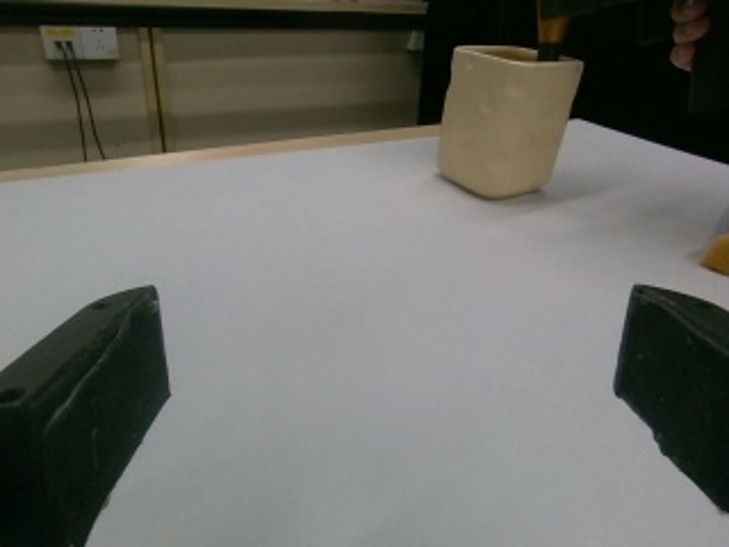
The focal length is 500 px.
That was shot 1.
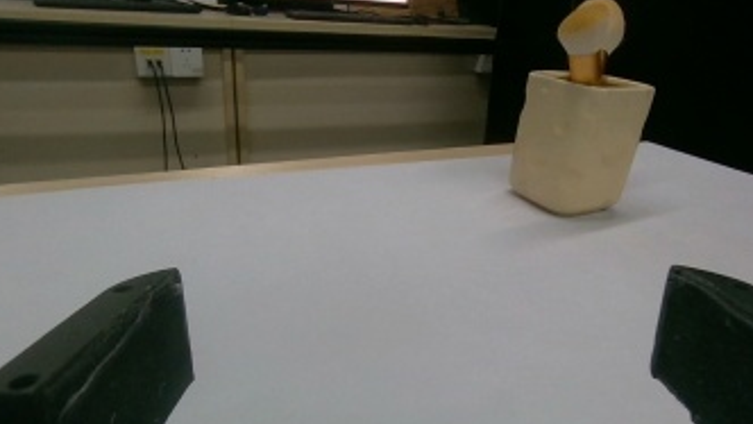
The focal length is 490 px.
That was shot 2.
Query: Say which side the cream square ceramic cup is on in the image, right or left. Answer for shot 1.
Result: right
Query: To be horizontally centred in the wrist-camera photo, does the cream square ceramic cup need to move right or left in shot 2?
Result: left
